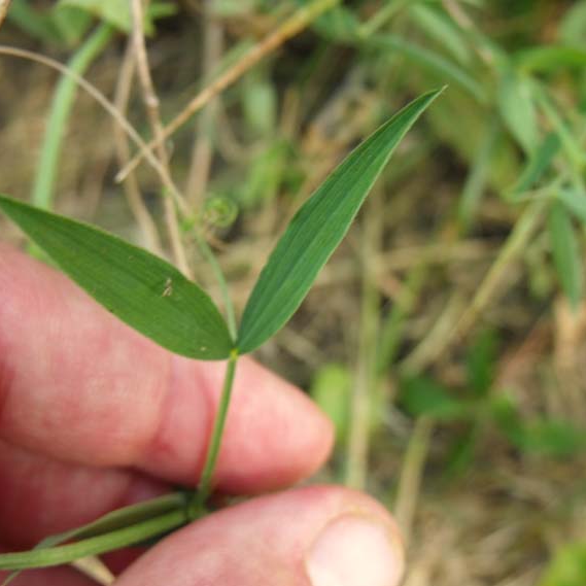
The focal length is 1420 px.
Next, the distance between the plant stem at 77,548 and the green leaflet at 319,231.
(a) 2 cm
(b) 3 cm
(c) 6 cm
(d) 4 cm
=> c
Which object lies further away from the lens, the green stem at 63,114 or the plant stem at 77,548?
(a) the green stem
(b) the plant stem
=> a
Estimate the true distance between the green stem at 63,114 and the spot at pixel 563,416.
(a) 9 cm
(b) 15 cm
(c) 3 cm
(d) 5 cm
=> b
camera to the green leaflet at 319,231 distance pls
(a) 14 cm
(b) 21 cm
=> b
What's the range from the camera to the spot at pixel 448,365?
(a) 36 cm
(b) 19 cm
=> a
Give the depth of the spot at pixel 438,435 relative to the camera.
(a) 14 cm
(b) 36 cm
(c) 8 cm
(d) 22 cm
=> b
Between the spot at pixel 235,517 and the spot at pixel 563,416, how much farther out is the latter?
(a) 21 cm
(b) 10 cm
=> b
